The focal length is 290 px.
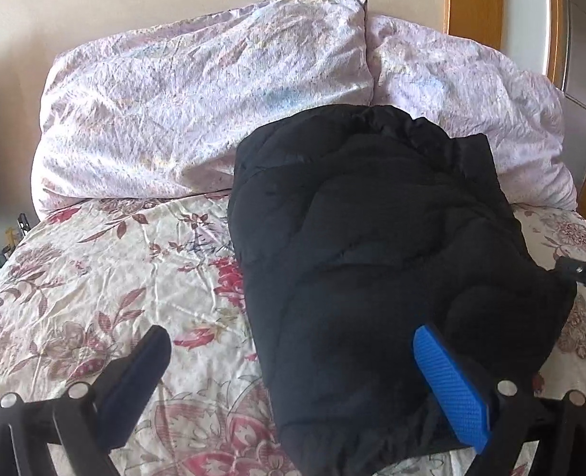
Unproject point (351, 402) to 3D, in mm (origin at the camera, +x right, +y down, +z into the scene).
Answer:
(27, 75, 117)

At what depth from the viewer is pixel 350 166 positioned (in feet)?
0.722

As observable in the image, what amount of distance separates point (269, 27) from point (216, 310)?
41.9 cm

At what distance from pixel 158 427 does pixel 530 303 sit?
261 millimetres

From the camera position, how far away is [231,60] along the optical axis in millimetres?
385

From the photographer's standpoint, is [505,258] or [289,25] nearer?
[505,258]

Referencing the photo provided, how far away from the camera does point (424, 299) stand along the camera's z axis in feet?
0.440

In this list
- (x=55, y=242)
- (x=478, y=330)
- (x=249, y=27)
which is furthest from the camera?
(x=249, y=27)

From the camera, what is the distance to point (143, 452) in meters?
0.141

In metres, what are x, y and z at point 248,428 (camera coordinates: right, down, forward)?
(-0.030, 0.128, 0.166)

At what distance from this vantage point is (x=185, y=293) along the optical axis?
0.270 metres

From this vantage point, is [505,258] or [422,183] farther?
[422,183]

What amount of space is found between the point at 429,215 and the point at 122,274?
1.005 feet

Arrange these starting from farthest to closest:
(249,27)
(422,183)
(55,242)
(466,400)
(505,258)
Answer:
(249,27)
(55,242)
(422,183)
(505,258)
(466,400)

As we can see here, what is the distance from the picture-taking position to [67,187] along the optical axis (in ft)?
1.267

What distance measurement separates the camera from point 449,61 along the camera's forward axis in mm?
404

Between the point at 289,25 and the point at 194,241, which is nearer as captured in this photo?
the point at 194,241

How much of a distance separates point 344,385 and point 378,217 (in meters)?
0.101

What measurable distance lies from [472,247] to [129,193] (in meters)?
0.454

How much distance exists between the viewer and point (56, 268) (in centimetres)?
28.4

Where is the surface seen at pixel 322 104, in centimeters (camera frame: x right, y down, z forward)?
(4.2, -19.2, 39.0)

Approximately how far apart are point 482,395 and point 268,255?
0.149 meters

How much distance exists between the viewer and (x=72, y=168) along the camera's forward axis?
0.382 meters
